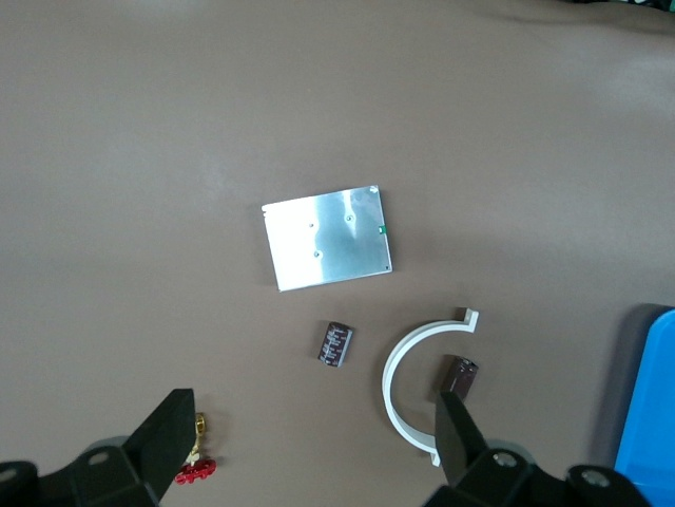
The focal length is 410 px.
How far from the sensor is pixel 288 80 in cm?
47.5

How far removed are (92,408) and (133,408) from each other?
0.052m

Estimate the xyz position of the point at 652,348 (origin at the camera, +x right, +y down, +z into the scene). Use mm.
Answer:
(367, 106, 477)

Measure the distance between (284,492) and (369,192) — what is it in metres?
0.400

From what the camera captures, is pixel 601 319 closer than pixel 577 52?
No

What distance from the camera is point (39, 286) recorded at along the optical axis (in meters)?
0.498

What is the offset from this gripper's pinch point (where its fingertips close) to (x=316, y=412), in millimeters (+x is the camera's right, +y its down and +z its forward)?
(-20, 134, 355)

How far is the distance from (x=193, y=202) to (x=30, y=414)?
345mm

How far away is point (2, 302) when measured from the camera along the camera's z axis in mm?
500

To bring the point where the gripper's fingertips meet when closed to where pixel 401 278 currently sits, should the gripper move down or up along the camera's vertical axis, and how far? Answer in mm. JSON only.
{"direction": "up", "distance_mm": 37}

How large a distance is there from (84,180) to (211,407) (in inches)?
12.51

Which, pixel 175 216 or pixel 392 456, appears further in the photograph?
pixel 392 456

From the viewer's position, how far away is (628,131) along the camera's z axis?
1.585ft

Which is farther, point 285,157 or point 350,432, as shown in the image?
point 350,432

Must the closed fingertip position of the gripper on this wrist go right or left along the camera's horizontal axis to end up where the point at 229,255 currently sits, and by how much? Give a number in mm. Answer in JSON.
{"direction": "left", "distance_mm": 125}

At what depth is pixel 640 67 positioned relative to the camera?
1.561 feet

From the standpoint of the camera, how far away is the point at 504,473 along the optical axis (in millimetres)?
98

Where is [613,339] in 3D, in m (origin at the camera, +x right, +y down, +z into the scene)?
(0.343, 0.103, 0.510)

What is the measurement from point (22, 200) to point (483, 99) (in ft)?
1.847

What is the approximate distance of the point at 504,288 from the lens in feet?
1.651

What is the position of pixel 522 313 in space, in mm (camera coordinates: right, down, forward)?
(226, 69, 507)

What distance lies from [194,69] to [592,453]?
27.12 inches

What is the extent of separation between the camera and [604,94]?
47.9cm

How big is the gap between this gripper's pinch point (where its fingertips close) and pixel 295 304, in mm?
343

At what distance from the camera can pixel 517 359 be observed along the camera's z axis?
513 mm
